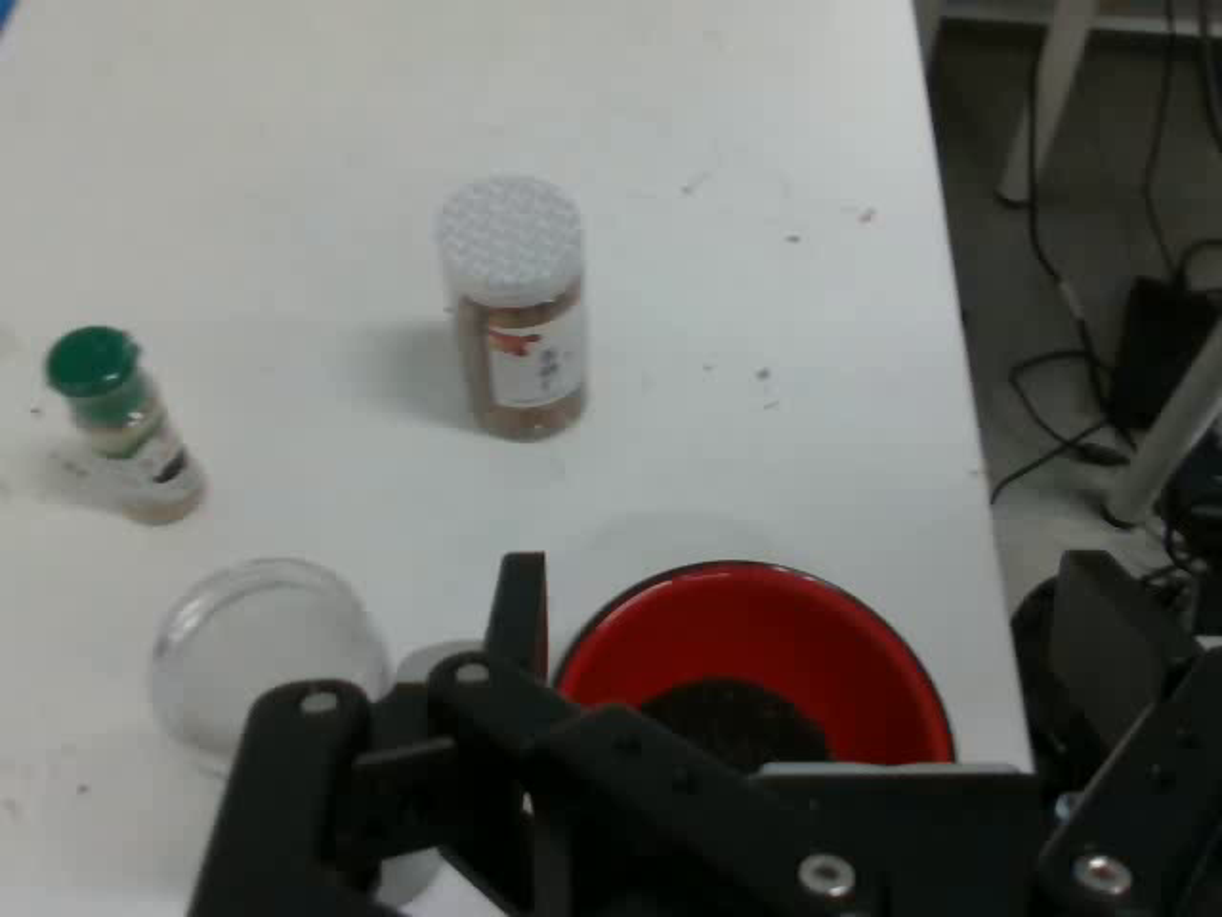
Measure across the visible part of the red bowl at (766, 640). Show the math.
Actual size ~ 13.9 cm
Opposite edges: (560, 665), (923, 665)
Apparent size = 923 - 560 = 363 px
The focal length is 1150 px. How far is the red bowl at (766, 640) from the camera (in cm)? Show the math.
Depth = focal length * actual size / apparent size = 1150 * 13.9 / 363 = 44.0 cm
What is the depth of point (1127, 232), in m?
1.343
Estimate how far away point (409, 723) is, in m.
0.139
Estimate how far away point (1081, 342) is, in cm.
125.8
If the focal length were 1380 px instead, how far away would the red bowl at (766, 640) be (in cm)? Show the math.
Depth = focal length * actual size / apparent size = 1380 * 13.9 / 363 = 52.8 cm
